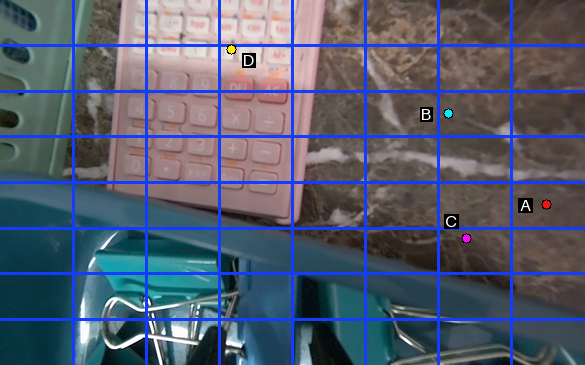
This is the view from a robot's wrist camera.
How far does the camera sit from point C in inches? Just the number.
4.5
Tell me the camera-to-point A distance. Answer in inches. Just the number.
4.5
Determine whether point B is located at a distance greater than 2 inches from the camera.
yep
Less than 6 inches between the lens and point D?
yep
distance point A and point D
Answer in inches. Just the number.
5.2
